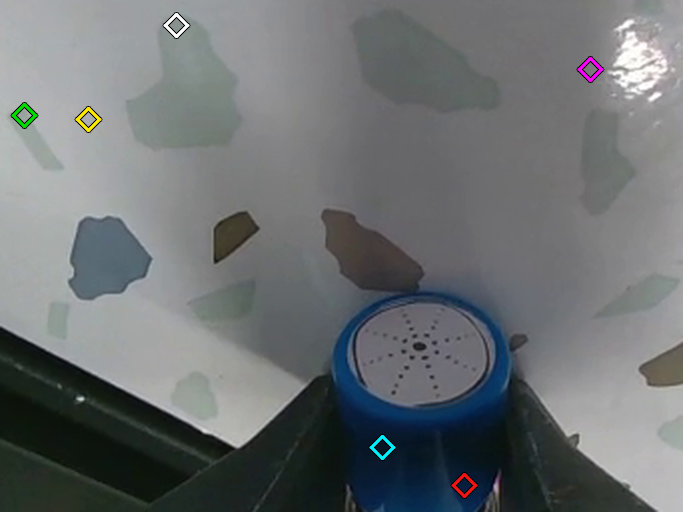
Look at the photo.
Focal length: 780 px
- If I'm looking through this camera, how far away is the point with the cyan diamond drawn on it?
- 12.0 centimetres
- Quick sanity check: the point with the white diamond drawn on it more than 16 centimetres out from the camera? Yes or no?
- no
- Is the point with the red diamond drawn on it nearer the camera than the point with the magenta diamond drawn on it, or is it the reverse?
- the point with the magenta diamond drawn on it
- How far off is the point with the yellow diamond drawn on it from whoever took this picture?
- 11.4 centimetres
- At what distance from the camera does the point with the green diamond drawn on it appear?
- 11.5 centimetres
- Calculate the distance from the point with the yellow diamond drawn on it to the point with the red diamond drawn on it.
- 7.9 centimetres
